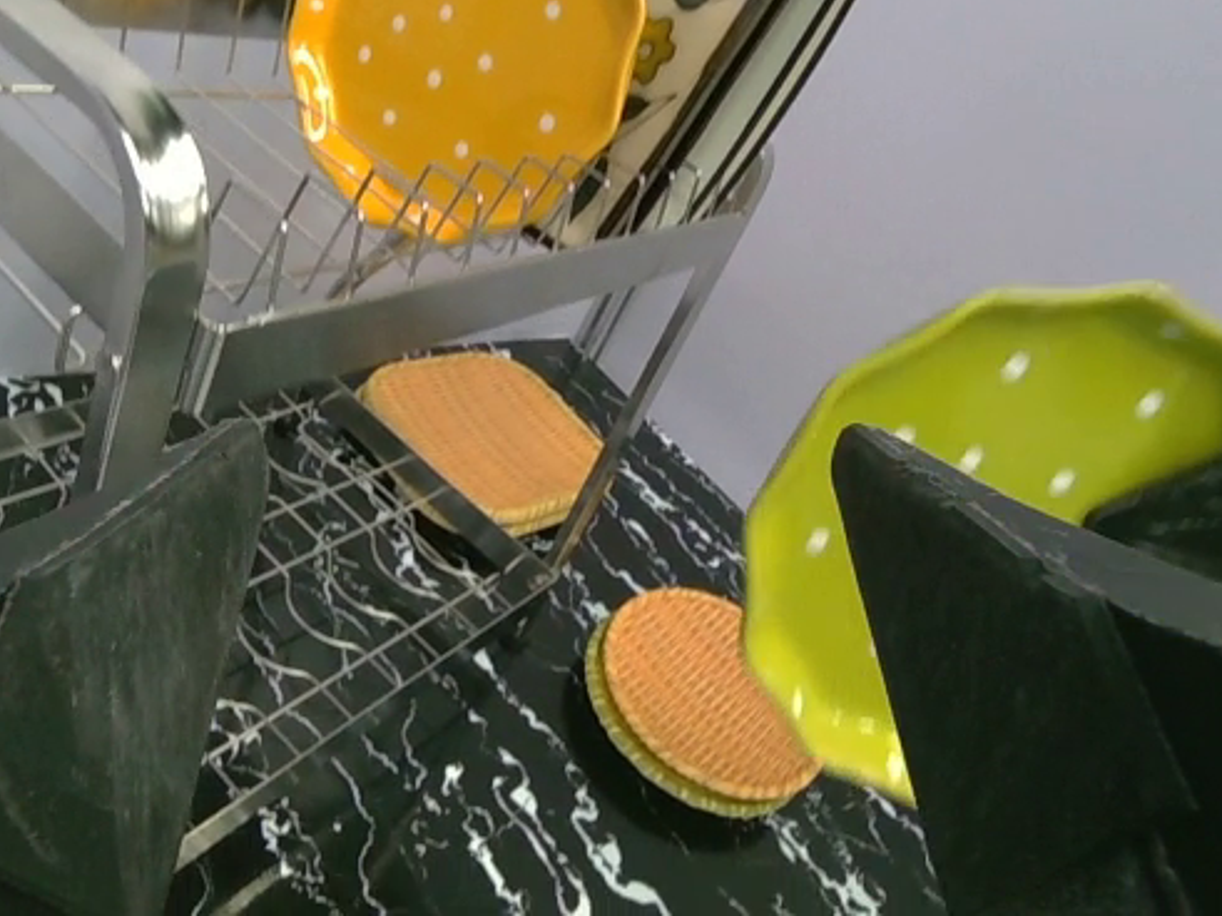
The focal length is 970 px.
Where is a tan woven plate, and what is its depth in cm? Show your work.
Pixel: (693, 703)
Endpoints: (647, 593), (747, 801)
Size in pixels = √((747 - 647)² + (801 - 593)²) = 231 px
True size ≈ 17.0 cm
Depth = focal length × true size / size in pixels = 970 × 17.0 / 231 = 71.4 cm
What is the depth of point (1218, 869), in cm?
6.8
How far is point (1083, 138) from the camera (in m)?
0.787
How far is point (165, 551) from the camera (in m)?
0.108
